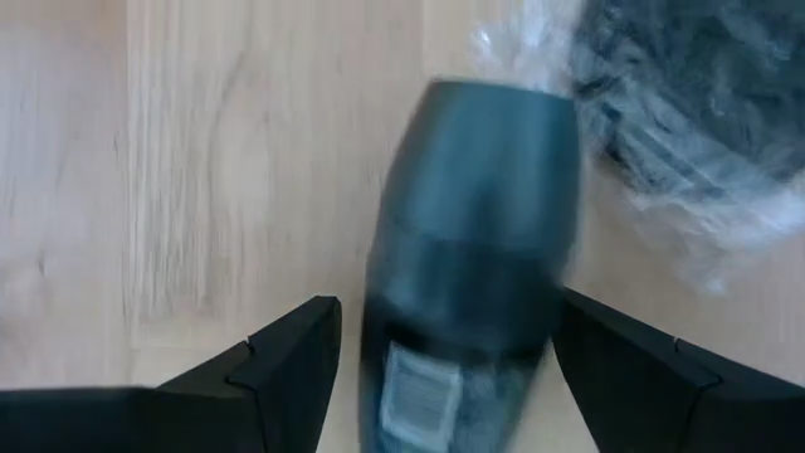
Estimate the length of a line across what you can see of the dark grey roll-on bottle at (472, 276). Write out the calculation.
True size ≈ 4.1 cm
Edge pixels: (369, 256), (559, 294)
Size in the image = √((559 − 369)² + (294 − 256)²) = 194 px
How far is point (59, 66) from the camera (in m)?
0.128
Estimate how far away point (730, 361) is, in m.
0.065
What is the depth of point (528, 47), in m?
0.112
